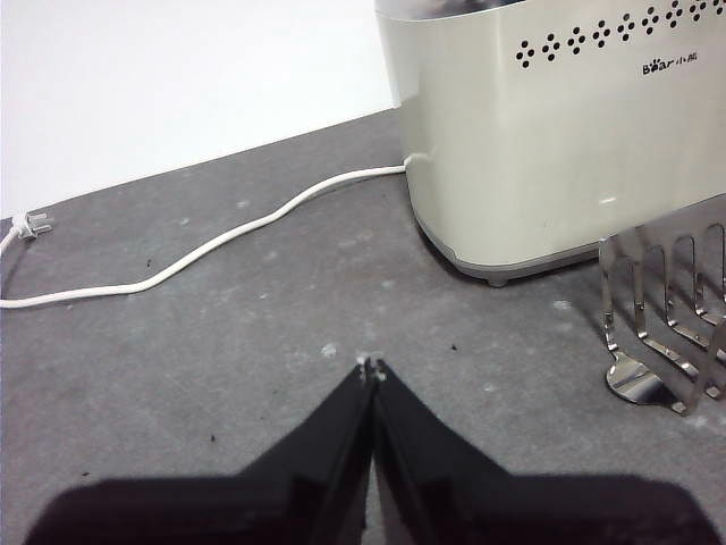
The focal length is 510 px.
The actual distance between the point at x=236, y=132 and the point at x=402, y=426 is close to 71 centimeters.
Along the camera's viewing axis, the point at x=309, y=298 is 38 centimeters out.
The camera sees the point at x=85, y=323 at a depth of 42 centimeters.
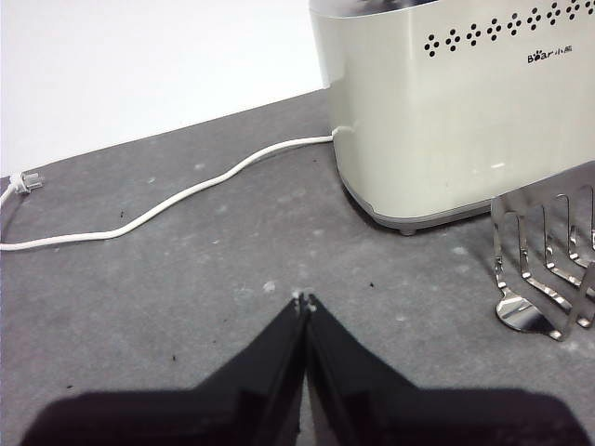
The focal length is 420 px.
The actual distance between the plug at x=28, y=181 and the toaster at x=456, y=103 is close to 63 centimeters.
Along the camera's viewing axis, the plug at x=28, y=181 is 64 centimeters out.
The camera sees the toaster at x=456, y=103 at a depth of 28 centimeters.
